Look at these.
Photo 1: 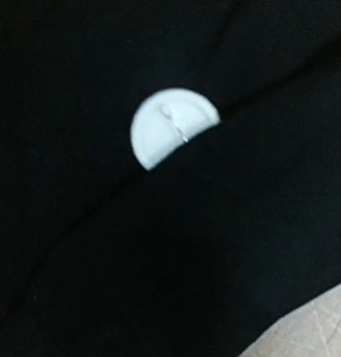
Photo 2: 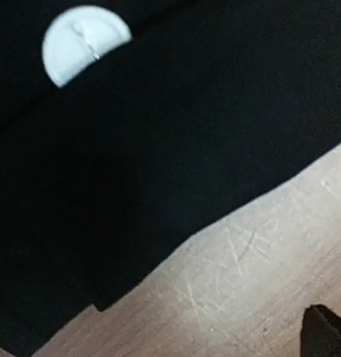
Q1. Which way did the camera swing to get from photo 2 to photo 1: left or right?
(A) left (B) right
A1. A

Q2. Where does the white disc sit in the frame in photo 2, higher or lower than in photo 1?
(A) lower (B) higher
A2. B

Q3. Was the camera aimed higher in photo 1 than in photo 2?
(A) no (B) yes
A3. B

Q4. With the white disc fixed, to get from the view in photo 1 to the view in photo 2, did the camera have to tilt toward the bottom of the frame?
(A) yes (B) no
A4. A

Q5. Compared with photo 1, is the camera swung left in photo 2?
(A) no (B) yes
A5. A

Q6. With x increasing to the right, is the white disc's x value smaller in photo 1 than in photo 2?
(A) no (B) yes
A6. A

